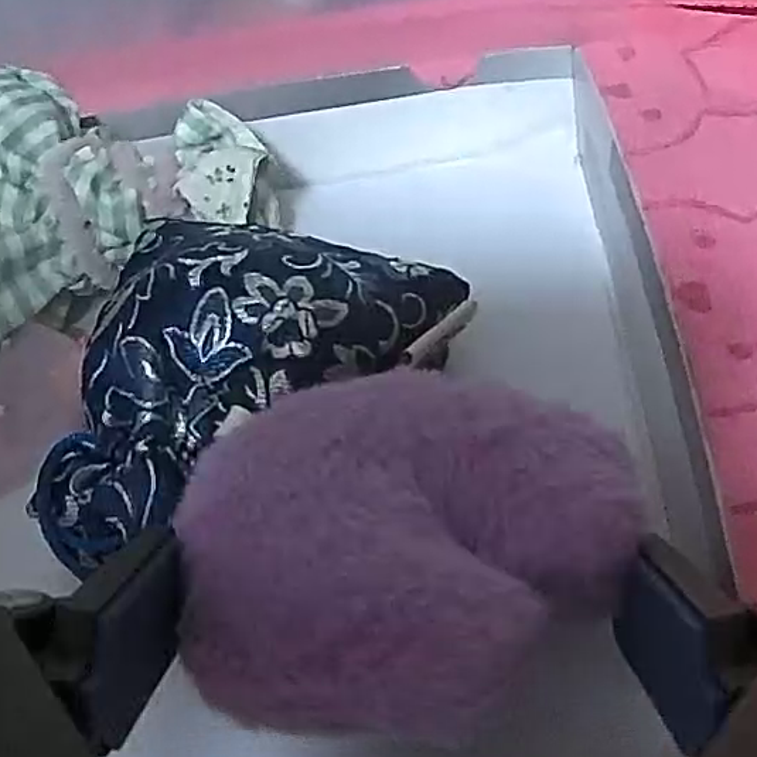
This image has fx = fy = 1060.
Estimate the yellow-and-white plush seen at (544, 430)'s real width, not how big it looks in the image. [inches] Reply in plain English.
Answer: I can't see the yellow-and-white plush here.
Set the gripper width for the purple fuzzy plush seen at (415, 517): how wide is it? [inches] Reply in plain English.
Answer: About 2.2 inches, judging by the image.
